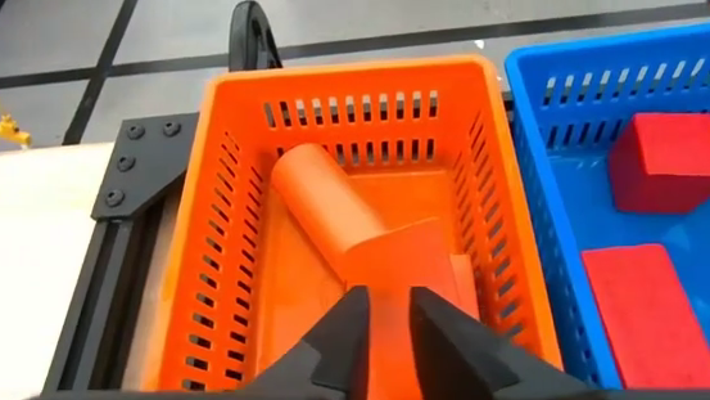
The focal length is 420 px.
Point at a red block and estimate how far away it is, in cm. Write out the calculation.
Location: (669, 163)
Edges: (670, 115), (670, 212)
Size in the image = 212 - 115 = 97 px
Physical size: about 4.1 cm
Depth = focal length * physical size / size in the image = 420 * 4.1 / 97 = 17.8 cm
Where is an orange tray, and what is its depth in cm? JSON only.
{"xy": [406, 118], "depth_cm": 17.6}
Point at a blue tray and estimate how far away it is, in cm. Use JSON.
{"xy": [683, 70], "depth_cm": 16.2}
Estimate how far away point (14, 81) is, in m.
1.72
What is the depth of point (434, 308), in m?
0.09
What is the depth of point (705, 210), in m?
0.18
